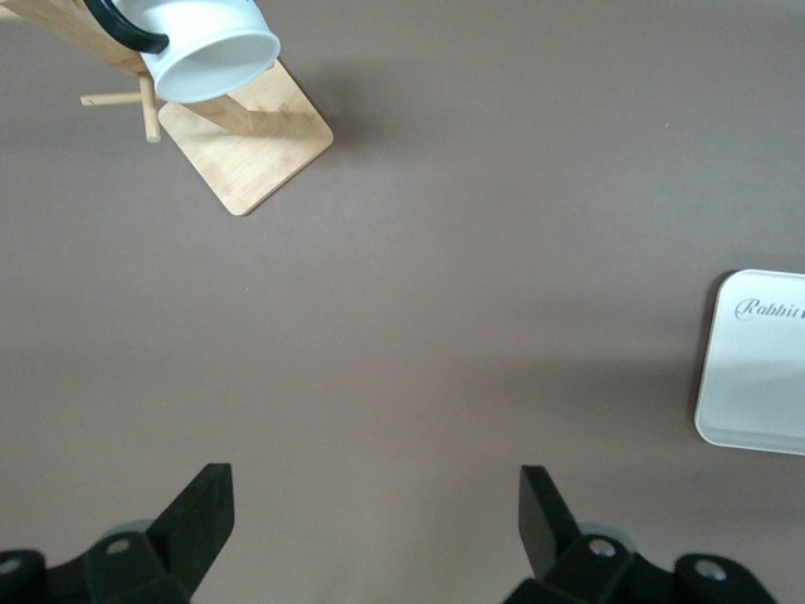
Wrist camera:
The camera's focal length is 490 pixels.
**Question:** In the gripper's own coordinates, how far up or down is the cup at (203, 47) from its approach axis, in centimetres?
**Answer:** 21.3 up

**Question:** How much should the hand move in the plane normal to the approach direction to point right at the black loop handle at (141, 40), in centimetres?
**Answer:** 14.3 to the left and 20.5 up

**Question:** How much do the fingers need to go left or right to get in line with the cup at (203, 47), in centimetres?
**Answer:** 11.8 to the left

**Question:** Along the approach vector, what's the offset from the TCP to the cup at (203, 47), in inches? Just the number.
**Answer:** 6.3

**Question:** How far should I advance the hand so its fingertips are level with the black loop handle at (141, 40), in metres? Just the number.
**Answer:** 0.132

